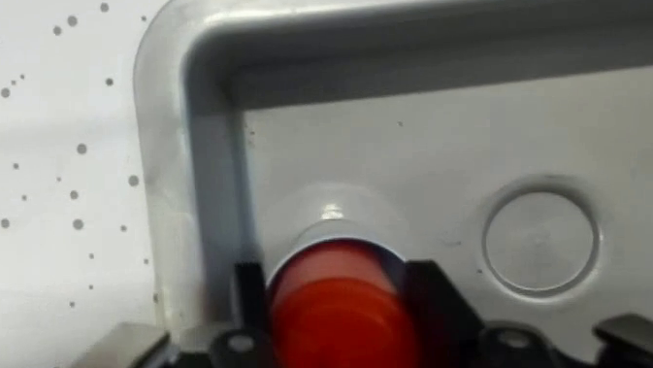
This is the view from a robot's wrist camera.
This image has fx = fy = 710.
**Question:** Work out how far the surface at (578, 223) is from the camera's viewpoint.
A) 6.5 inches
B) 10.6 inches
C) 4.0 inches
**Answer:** B

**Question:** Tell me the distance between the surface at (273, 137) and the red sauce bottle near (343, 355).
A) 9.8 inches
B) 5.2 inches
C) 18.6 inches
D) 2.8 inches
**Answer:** B

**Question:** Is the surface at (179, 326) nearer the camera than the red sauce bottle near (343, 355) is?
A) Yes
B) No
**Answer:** B

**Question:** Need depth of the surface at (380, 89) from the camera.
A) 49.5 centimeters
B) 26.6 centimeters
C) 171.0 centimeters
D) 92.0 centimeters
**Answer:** B

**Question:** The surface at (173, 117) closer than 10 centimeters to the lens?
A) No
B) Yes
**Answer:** A

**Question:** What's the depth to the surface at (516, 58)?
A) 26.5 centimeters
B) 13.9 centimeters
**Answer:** A

